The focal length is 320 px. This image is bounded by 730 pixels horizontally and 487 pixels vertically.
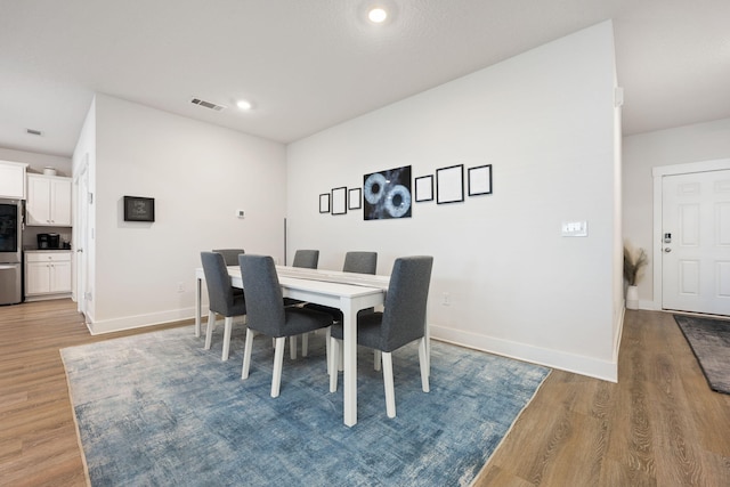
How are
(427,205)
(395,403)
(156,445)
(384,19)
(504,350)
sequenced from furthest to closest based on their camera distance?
(427,205) → (504,350) → (384,19) → (395,403) → (156,445)

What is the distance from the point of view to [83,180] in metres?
4.32

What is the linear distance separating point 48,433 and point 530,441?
2.53 metres

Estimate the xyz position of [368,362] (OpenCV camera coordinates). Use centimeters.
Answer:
(3, 99, 263)

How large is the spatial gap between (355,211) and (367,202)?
247 mm

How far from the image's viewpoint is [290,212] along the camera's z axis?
519 centimetres

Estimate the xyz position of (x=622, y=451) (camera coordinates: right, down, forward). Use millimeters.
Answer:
(1244, 1004, 1532)

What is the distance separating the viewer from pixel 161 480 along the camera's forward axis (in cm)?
134

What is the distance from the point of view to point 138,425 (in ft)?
5.70

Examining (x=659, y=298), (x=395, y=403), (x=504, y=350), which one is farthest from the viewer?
(x=659, y=298)

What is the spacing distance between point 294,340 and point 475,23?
285 cm

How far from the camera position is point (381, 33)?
2455 mm

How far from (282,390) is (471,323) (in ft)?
5.98

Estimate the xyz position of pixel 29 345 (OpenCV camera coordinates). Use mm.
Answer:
(-3258, 985, 3072)

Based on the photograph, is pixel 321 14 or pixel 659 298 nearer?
pixel 321 14

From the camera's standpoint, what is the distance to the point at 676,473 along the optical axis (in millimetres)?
1387

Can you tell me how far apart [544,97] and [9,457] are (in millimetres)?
4006

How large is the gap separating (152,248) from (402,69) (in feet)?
11.4

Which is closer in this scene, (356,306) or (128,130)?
(356,306)

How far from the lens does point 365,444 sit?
1578 mm

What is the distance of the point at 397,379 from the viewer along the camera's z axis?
230 cm

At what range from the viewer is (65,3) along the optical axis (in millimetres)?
2156

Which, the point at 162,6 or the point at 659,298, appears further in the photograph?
the point at 659,298
